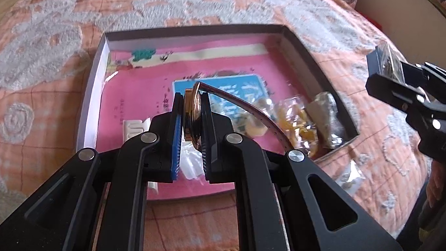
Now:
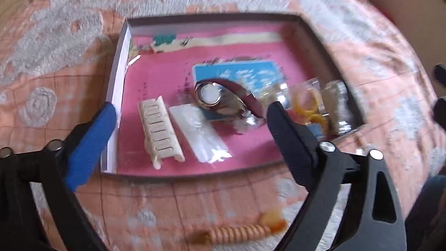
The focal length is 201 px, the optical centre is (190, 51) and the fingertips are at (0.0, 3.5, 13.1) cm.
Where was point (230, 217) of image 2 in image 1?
[216, 240]
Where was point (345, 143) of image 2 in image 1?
[338, 155]
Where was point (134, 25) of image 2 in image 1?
[112, 39]
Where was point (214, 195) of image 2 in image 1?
[198, 218]
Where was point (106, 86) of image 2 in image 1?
[81, 103]
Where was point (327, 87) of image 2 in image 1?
[316, 99]
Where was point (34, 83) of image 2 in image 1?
[12, 98]
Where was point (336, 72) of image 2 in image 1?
[324, 82]
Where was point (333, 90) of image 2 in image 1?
[322, 101]
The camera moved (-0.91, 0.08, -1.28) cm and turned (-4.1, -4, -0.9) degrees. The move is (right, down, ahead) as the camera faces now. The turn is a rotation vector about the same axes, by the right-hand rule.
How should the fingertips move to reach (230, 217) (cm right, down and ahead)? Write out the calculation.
In image 1: (216, 240)
Lens distortion: too large to triangulate
Depth ≈ 14.1 cm
Right of the camera ≈ 3.9 cm
Down from the camera ≈ 16.0 cm
From the fingertips = (right, down, depth) - fingertips = (3.9, 16.0, 14.1) - (0.0, 3.5, 13.1) = (3.9, 12.5, 1.0) cm
Would the fingertips close on that exact spot? no
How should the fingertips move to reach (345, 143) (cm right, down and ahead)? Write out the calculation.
In image 1: (338, 155)
Lens distortion: too large to triangulate
Depth ≈ 18.3 cm
Right of the camera ≈ 20.4 cm
Down from the camera ≈ 12.0 cm
From the fingertips = (right, down, depth) - fingertips = (20.4, 12.0, 18.3) - (0.0, 3.5, 13.1) = (20.4, 8.5, 5.2) cm
Would the fingertips close on that exact spot? no
